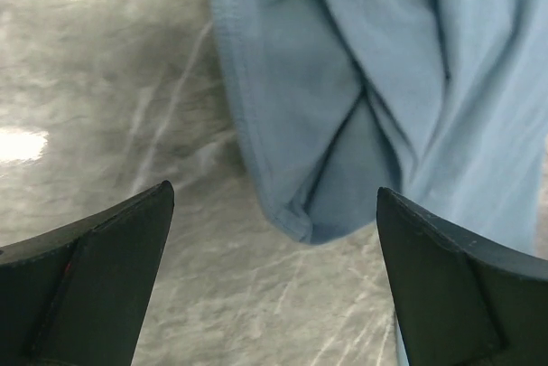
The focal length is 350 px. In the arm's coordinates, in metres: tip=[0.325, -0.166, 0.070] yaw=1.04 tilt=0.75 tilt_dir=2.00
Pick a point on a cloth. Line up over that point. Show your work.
Cloth: at (329, 86)
Where the gripper would land: (252, 175)
Offset right in the image ≈ 0.049 m
Offset up in the image ≈ 0.039 m
Image right, in the arm's axes = (cos(yaw), sin(yaw)) = (cos(1.04), sin(1.04)) = (0.506, 0.862)
Image up, in the arm's axes = (-sin(yaw), cos(yaw)) = (-0.862, 0.506)
Move = offset right × image right + offset up × image up = 0.049 × (0.506, 0.862) + 0.039 × (-0.862, 0.506) = (-0.009, 0.062) m
New position = tip + move = (0.325, -0.166) + (-0.009, 0.062) = (0.316, -0.104) m
Length of the move = √((-0.009)² + 0.062²) = 0.063 m
Lined up before the move (within 0.02 m)? 0.063 ≥ 0.02, so no
